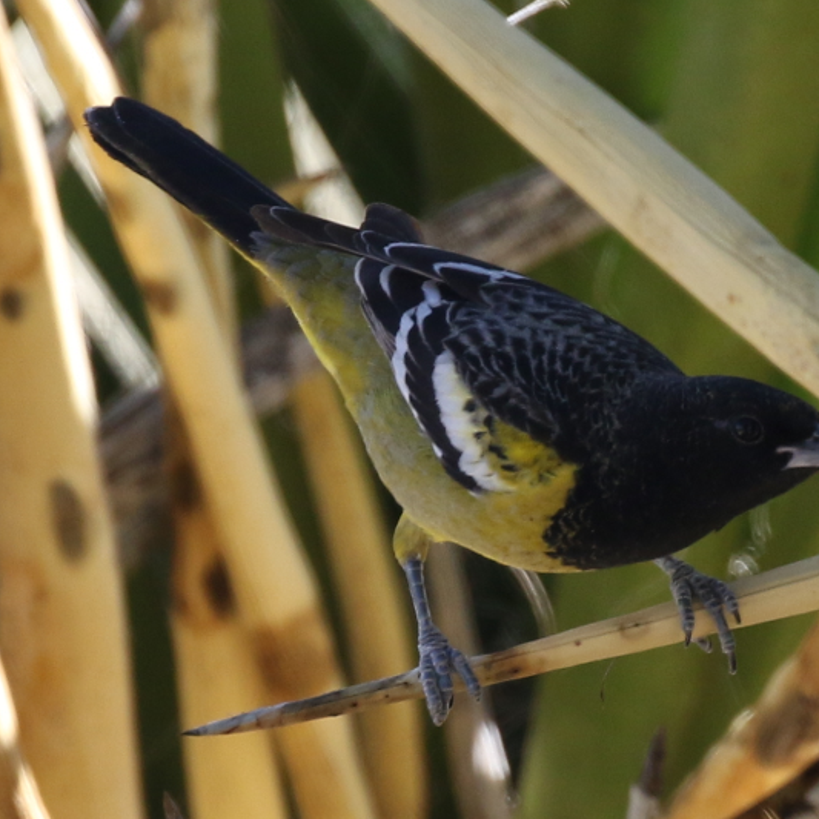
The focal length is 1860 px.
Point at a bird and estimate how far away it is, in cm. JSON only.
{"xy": [503, 398], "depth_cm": 43.4}
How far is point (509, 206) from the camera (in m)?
0.528
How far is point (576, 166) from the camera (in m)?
0.360
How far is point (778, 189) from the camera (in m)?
0.455
